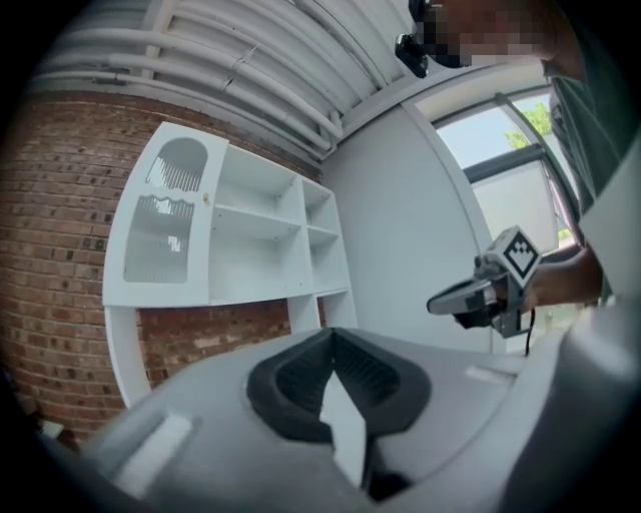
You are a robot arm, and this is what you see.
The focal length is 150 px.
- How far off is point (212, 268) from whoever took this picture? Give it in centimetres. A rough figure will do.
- 58 cm
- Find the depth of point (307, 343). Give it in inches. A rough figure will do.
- 3 in
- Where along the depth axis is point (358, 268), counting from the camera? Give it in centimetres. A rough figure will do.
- 117 cm
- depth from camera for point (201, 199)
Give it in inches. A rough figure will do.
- 16 in
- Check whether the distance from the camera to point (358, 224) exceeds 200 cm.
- no
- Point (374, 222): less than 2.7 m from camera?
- yes
